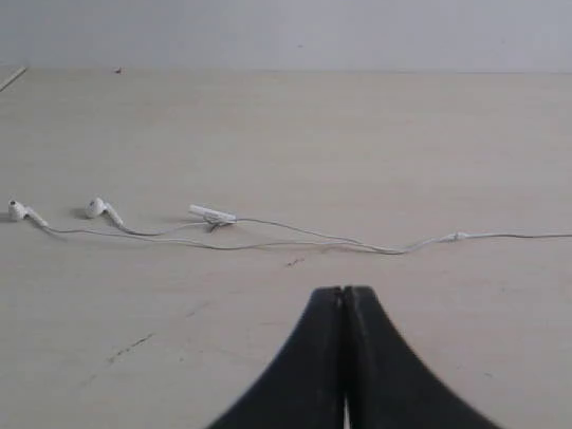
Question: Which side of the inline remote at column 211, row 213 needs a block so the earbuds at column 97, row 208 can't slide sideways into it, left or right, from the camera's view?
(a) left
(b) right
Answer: a

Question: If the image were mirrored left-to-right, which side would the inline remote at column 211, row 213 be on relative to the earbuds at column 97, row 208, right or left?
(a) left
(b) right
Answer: a

